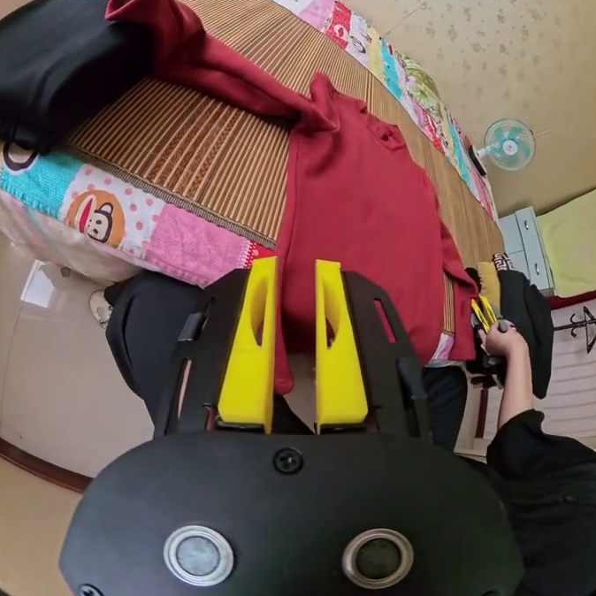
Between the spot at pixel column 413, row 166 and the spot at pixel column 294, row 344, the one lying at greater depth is the spot at pixel column 413, row 166.
